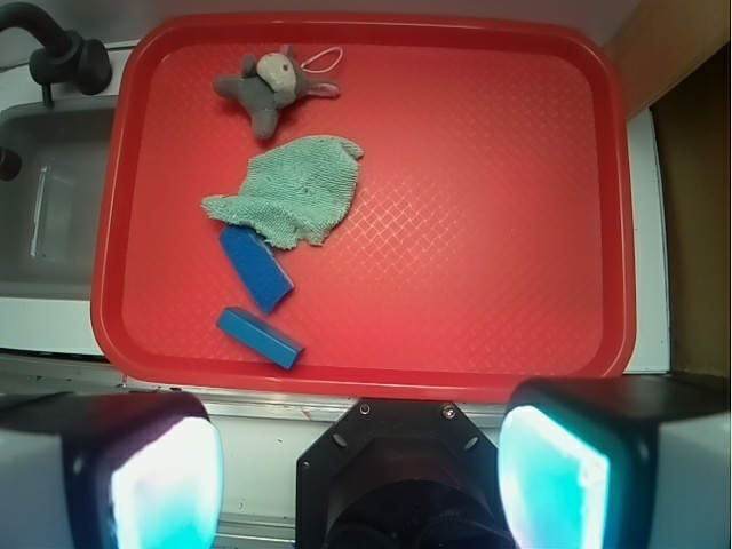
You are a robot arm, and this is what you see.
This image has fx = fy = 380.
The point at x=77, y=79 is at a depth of 29.7 cm.
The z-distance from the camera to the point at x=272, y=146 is 30.1 cm.
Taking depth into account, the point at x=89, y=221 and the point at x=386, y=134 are 25.6 cm apart.
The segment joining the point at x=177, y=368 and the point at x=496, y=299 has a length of 24.4 cm.
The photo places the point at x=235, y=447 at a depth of 28.4 cm.
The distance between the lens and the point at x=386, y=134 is 29.8 cm.
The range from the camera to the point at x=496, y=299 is 28.3 cm.
